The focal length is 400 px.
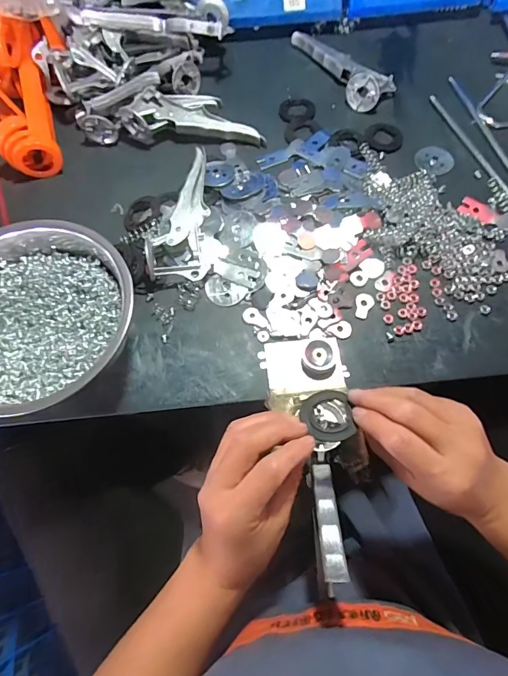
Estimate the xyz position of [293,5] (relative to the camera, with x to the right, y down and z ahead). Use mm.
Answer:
(56, -467, 568)

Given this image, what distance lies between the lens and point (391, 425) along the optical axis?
28.0 centimetres

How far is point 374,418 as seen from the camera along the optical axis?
11.48 inches

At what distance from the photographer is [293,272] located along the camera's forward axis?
43.2 centimetres

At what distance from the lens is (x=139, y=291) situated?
0.440 metres

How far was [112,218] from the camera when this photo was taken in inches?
18.91

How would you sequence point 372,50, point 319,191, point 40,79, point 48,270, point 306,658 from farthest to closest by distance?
point 372,50 → point 40,79 → point 319,191 → point 48,270 → point 306,658

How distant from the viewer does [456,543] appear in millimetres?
432

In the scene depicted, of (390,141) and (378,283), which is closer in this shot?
(378,283)

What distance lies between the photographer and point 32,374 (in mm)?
370

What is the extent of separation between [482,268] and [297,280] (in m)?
0.205

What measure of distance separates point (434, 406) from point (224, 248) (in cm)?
27.1

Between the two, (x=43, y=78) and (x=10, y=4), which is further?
(x=43, y=78)

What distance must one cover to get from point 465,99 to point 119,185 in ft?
1.534

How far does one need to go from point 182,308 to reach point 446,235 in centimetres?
31.0

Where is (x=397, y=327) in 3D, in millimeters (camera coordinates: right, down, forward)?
(150, -11, 422)

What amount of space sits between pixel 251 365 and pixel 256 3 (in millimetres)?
518

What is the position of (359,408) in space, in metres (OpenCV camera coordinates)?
(0.080, 0.054, 0.309)

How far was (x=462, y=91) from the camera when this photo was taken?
1.788 feet

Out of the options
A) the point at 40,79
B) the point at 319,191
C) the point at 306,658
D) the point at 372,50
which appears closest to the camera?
the point at 306,658

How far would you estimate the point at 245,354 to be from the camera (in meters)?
0.413

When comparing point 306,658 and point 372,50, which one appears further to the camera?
point 372,50

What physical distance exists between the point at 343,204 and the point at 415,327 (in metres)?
0.163
